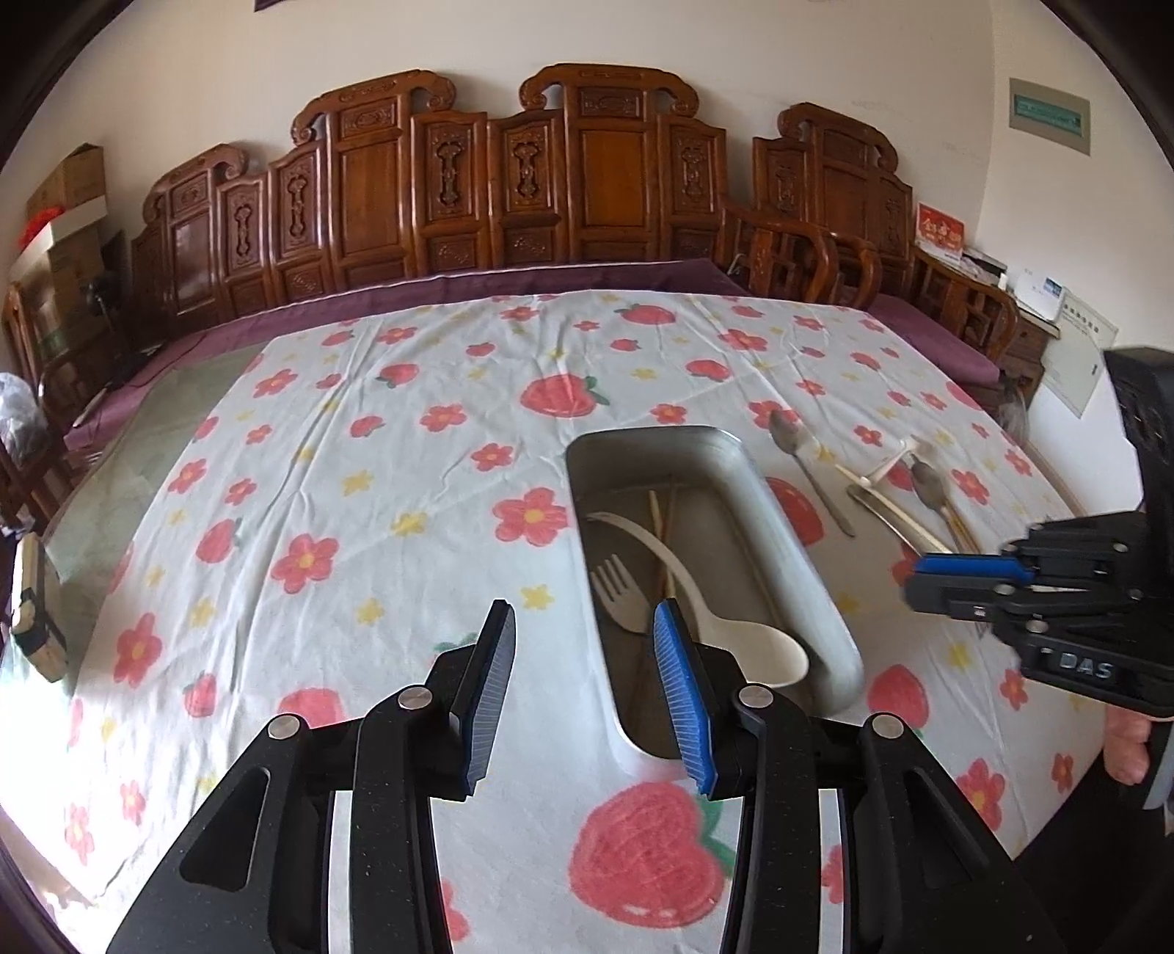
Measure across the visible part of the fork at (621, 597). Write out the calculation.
Actual span ≈ 4.8 cm
Edges: (599, 565), (646, 634)
Apparent span = √((646 - 599)² + (634 - 565)²) = 83 px
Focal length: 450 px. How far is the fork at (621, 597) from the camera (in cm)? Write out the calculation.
Depth = focal length × actual span / apparent span = 450 × 4.8 / 83 = 26.0 cm
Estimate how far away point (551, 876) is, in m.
0.15
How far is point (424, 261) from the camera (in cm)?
109.7
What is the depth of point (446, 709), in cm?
7.7
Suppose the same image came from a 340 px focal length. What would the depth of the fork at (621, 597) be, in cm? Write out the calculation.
Depth = focal length × actual span / apparent span = 340 × 4.8 / 83 = 19.7 cm
